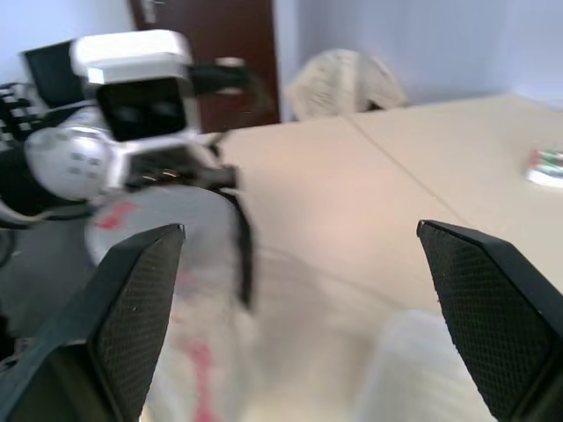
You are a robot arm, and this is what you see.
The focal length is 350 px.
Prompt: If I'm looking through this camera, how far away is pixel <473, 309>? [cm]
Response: 7.5 cm

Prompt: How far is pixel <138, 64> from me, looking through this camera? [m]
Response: 0.153 m

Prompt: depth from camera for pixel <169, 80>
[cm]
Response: 16.2 cm

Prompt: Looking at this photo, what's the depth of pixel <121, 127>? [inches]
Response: 7.0 in

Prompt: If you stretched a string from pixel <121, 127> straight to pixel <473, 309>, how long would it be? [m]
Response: 0.173 m

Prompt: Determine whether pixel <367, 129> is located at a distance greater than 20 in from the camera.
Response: Yes

